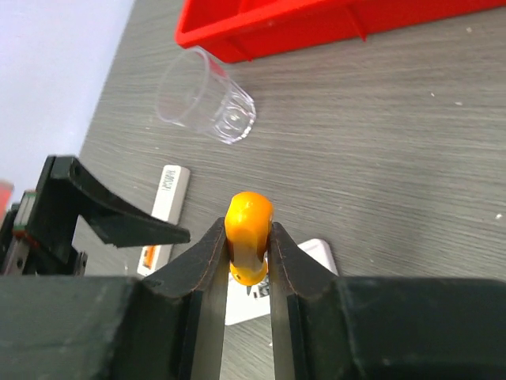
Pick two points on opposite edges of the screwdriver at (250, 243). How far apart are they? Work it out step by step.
Physical size: about 1.5 cm
Endpoints: (227, 240), (266, 245)
Size in pixels = sqrt((266 - 227)^2 + (245 - 240)^2) = 39 px
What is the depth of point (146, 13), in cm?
63.3
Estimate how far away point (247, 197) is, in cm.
10.8
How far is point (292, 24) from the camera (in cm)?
29.4
